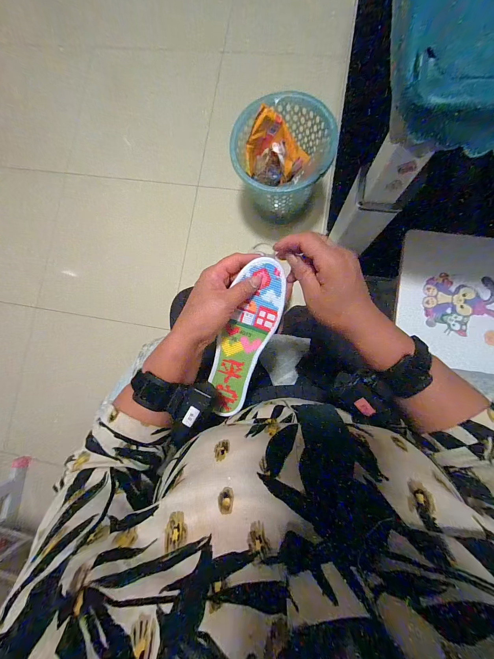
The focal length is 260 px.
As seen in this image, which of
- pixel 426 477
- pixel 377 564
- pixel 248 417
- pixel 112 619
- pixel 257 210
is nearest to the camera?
pixel 112 619

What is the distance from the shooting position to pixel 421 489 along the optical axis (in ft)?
0.62

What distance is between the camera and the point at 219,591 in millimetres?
154

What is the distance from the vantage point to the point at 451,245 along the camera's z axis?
590 mm

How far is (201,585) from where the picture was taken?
156 millimetres

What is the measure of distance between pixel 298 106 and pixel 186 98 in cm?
93.5

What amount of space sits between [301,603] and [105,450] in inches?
8.76

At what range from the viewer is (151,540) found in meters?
0.19

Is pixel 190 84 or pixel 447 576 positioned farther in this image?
pixel 190 84

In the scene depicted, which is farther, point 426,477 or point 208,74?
point 208,74

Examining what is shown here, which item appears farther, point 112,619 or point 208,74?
point 208,74

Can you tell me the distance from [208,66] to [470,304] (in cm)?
160.7

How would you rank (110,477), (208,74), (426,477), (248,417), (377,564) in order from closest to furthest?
1. (377,564)
2. (426,477)
3. (110,477)
4. (248,417)
5. (208,74)

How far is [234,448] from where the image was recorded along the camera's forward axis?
22.9 centimetres

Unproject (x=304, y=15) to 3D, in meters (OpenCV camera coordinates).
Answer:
(0.252, -1.382, 1.130)

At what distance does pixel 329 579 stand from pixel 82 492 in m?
0.23

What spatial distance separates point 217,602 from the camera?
14.7 cm

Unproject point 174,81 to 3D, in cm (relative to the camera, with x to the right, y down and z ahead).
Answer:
(-36.3, -124.6, 128.9)

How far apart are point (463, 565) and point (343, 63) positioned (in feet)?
5.69

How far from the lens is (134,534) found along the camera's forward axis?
192mm

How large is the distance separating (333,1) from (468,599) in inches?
70.64

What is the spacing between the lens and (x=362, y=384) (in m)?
0.28

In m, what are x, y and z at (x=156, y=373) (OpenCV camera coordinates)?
(-0.102, 0.049, 0.289)
